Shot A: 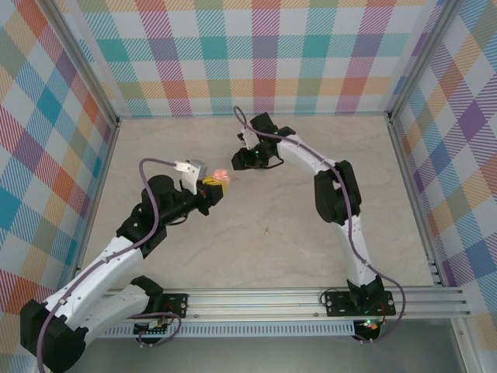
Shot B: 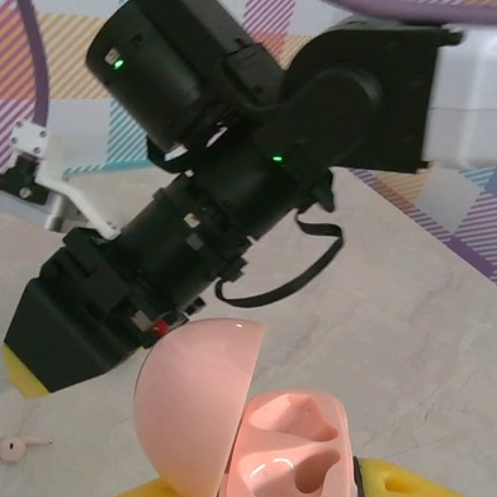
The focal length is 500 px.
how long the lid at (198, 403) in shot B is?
~26 millimetres
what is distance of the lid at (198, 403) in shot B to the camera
~67 millimetres
